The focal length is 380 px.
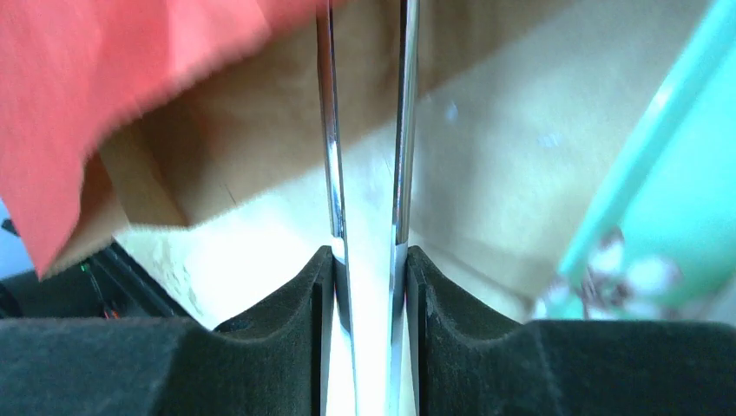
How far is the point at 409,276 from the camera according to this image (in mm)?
115

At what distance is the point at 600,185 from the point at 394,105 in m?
0.083

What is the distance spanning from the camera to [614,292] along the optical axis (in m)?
0.130

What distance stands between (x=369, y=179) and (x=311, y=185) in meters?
0.036

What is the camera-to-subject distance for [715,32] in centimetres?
10.0

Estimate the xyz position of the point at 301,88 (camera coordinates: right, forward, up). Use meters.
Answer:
(-0.034, 0.175, 0.058)

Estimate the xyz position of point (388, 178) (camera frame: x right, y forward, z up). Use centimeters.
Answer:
(0.6, 17.0, 1.6)

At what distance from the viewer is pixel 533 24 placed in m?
0.124

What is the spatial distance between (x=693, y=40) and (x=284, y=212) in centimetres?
18.1

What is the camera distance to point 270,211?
0.707ft

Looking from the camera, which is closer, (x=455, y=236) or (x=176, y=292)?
(x=455, y=236)

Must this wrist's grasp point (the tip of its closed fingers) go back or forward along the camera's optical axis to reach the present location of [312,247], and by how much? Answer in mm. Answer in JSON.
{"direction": "forward", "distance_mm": 56}

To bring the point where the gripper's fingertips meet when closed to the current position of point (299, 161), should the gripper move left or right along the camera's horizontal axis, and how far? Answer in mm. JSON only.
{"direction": "left", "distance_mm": 37}

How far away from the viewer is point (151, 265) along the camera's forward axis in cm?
30.6

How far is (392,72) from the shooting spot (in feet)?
0.504

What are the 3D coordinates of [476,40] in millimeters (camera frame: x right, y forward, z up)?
(37, 135, 63)

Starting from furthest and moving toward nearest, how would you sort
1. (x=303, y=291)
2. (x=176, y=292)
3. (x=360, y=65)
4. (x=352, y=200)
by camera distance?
(x=176, y=292)
(x=352, y=200)
(x=360, y=65)
(x=303, y=291)

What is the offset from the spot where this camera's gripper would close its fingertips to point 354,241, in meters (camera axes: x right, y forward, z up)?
(-0.009, 0.039, 0.002)

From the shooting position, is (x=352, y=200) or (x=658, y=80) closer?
(x=658, y=80)

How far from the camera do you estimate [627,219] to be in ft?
0.403

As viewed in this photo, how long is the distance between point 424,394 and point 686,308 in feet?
0.320

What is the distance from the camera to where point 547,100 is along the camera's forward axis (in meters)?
0.128

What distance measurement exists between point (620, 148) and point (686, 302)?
0.055 meters

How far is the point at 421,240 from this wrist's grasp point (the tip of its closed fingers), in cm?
3.0

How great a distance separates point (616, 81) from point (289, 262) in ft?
0.579

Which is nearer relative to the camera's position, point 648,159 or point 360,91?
point 648,159

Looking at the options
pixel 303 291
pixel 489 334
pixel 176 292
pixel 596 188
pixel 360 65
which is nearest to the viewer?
pixel 489 334
